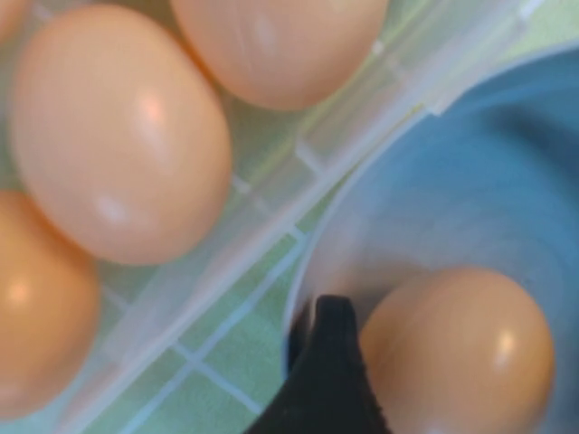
I need to know: is the point at (162, 361) over 6.9cm from the camera? Answer in JSON.
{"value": true}
I'd like to know the distance between the point at (289, 120) and the point at (189, 231). I need it in cm. Answer in JSON.
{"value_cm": 5}
Quick one: the point at (168, 368) nearer the lens than the point at (73, 168)? Answer in JSON.
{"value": false}
Which is more close to camera, the point at (189, 231) or the point at (469, 174)? Answer in JSON.
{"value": "point at (189, 231)"}
Can you tell me which is farther away, the point at (289, 120) or the point at (71, 94)? Answer in JSON.
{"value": "point at (289, 120)"}
